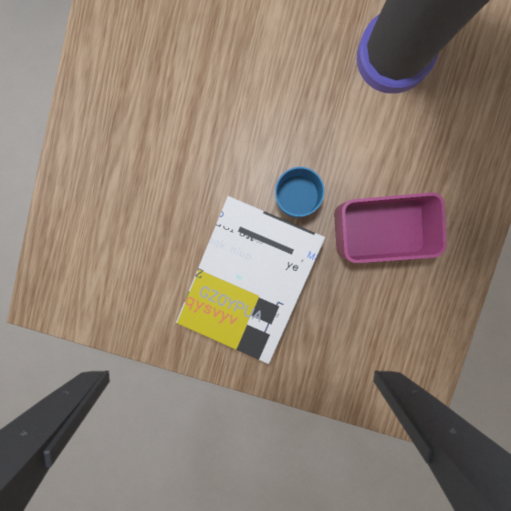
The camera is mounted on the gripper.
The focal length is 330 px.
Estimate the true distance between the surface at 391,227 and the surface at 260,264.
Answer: 176 mm
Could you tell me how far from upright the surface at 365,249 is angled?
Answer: 89 deg
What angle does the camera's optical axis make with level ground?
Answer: 84 deg
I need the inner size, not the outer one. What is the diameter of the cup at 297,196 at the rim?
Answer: 51 mm
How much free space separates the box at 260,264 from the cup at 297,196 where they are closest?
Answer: 8 mm
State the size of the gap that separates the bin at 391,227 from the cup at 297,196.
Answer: 23 mm
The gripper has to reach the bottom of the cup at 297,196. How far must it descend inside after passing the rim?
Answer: 49 mm
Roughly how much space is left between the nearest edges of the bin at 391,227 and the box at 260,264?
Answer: 21 mm
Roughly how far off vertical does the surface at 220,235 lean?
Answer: 90 deg
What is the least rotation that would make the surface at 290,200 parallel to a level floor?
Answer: 0 deg
